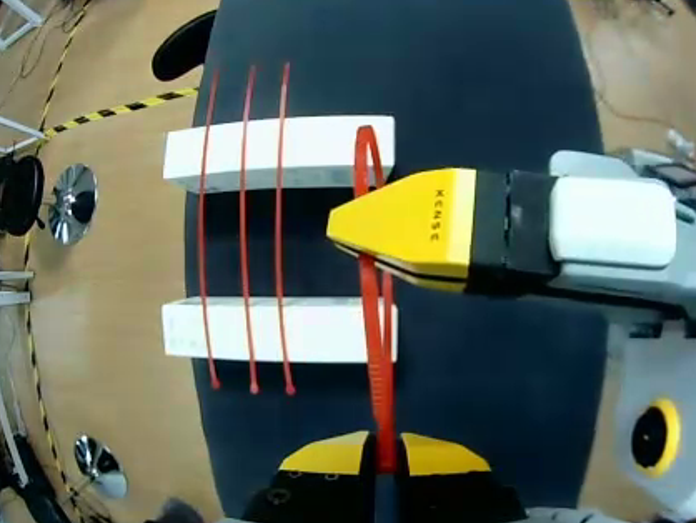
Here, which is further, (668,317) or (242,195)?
(242,195)

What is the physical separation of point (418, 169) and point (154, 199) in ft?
3.958

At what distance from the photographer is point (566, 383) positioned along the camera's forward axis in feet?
1.582

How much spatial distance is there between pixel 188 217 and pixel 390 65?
1.259ft

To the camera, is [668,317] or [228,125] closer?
[668,317]

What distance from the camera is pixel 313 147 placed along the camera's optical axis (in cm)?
38.1

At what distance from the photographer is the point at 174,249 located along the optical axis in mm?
1278

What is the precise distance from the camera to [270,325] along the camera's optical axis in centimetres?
38.0

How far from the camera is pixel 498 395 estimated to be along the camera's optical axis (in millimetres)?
485

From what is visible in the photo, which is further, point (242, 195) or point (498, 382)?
point (498, 382)

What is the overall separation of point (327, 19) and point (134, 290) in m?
1.270

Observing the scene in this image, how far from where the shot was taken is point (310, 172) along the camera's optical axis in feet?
1.333

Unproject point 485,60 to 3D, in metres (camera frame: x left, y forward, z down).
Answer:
(-0.217, 0.490, -0.342)

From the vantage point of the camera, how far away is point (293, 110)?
0.493 m

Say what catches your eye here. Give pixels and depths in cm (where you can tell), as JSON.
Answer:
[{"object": "red tie", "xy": [380, 330]}, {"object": "black table", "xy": [517, 57], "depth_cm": 48.9}]

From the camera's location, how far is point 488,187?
82mm

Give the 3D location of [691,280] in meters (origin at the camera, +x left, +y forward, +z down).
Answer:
(-0.080, 0.053, 0.003)

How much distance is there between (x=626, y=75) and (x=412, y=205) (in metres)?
2.142
